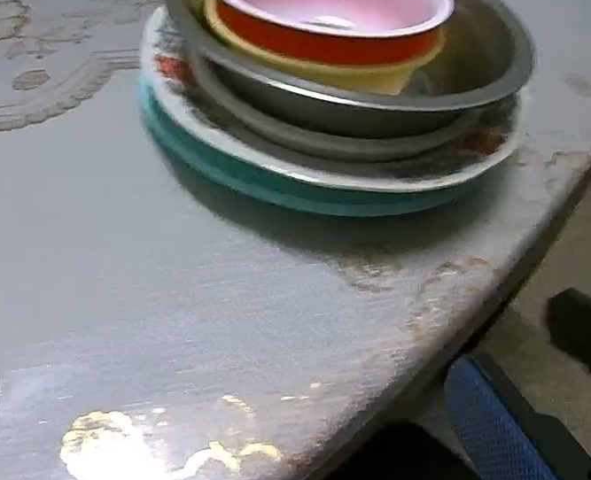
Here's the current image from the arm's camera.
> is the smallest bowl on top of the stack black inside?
No, the top bowl is pink inside.
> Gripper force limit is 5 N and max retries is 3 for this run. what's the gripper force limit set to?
The gripper force limit is 5 N.
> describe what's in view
A nested stack of colourful and metal bowls sits on plates near the edge of a pale table with gold floral patterns, with a dark and blue object at the lower right.
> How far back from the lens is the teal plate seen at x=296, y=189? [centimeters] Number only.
21
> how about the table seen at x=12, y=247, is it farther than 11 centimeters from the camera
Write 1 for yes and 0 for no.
1
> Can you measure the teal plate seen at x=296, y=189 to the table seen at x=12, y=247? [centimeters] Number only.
12
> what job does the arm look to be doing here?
It looks like a job of stacking or unstacking bowls and plates, though one frame can't show which.
